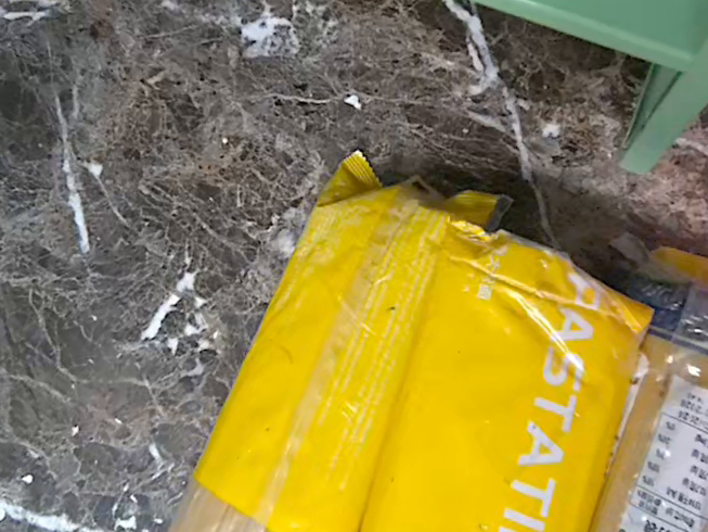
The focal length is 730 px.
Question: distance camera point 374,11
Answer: That's 37.9 cm.

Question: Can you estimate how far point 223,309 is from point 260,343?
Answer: 4.2 cm or so.

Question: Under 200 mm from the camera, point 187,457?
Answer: No

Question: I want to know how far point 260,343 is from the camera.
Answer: 33.2 cm from the camera.

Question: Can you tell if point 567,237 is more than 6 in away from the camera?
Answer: Yes

